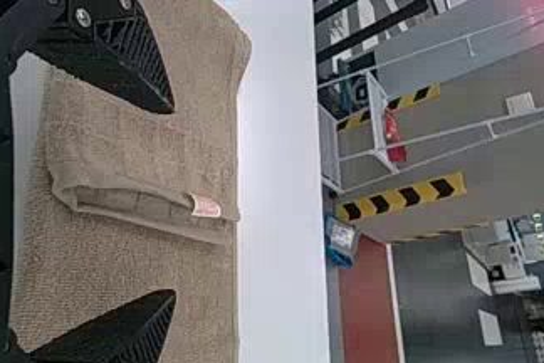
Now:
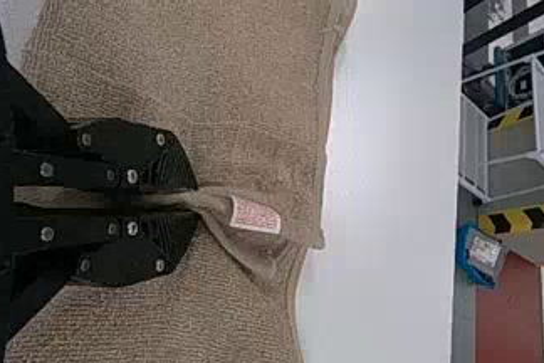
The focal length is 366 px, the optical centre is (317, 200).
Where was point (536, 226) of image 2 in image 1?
[379, 210]
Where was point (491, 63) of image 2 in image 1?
[335, 72]
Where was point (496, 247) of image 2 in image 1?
[351, 232]
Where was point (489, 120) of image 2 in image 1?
[337, 122]
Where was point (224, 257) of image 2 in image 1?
[179, 232]
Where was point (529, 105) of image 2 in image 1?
[367, 110]
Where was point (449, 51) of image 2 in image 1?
[307, 77]
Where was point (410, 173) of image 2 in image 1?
[288, 170]
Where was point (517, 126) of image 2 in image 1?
[360, 128]
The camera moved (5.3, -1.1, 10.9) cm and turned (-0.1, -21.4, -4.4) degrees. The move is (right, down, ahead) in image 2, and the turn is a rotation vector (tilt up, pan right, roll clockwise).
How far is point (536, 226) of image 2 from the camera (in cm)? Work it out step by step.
Same point in image 1: (379, 210)
Lens distortion: small
Corrected for the turn = (379, 210) rotated by (0.1, 21.4, 4.4) degrees = (536, 222)
Disparity in y = 222 - 226 = -4 px, too small to triangulate
Estimated depth ≈ 181.7 cm
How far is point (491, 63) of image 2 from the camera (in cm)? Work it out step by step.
Same point in image 1: (335, 72)
Lens distortion: small
Corrected for the turn = (335, 72) rotated by (0.1, 21.4, 4.4) degrees = (493, 66)
Disparity in y = 66 - 63 = 3 px, too small to triangulate
Estimated depth ≈ 239.0 cm
